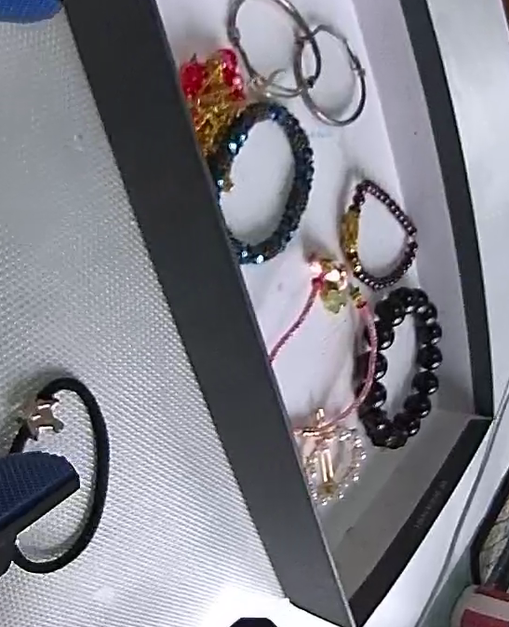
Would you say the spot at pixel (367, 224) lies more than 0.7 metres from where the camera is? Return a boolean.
False
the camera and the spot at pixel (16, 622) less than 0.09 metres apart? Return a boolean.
False
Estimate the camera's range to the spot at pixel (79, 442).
Approximately 0.171 metres
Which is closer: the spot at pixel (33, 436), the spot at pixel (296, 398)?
The spot at pixel (33, 436)
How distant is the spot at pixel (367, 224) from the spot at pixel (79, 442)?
Approximately 0.171 metres
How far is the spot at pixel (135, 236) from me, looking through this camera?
Approximately 0.179 metres
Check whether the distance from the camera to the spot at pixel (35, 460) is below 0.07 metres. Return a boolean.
False
